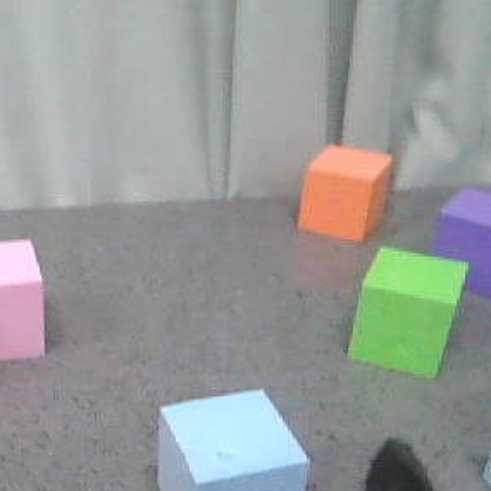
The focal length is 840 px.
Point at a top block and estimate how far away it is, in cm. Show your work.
Location: (345, 192)
Edges: (336, 237), (354, 149)
Size in the image = sqrt((354 - 336)**2 + (237 - 149)**2) = 90 px
Physical size ~ 7.9 cm
Depth = focal length * physical size / size in the image = 840 * 7.9 / 90 = 73.7 cm
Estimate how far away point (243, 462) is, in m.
0.41
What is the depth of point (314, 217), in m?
0.75
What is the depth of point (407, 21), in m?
0.76
